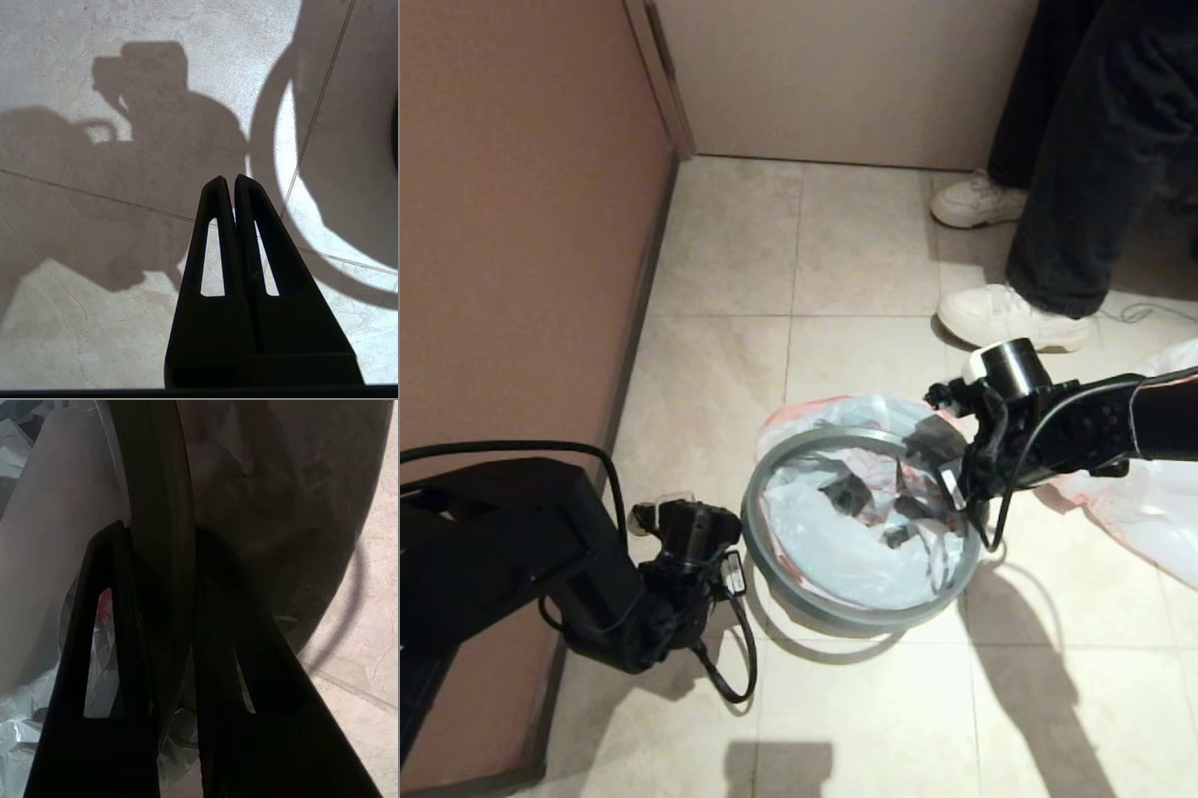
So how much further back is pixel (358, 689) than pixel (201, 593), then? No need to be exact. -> Estimated 0.36 meters.
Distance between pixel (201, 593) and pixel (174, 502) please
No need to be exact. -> Looks like 0.02 meters.
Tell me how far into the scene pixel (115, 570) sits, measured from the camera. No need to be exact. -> About 0.11 meters from the camera.
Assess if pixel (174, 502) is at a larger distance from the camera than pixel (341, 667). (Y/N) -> N
